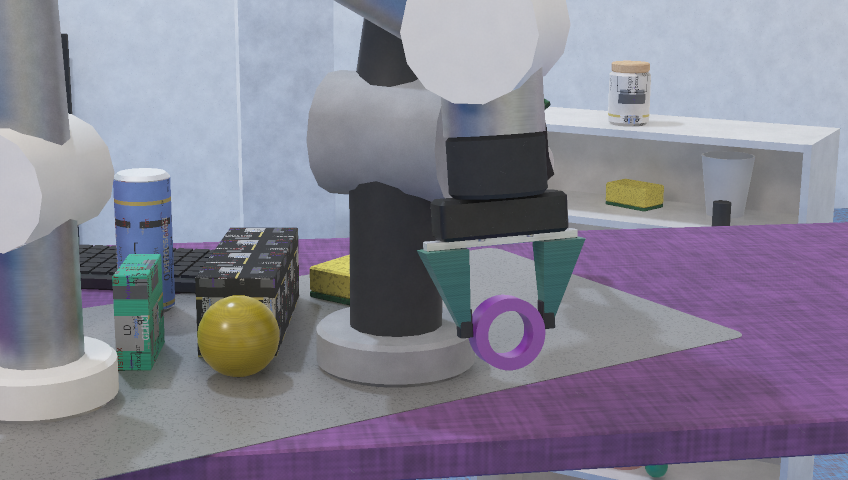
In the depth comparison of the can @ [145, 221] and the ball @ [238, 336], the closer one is the ball.
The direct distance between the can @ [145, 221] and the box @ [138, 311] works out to 16.5 centimetres.
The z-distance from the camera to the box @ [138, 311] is 107.8 centimetres.
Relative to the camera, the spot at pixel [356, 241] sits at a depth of 106.8 centimetres.
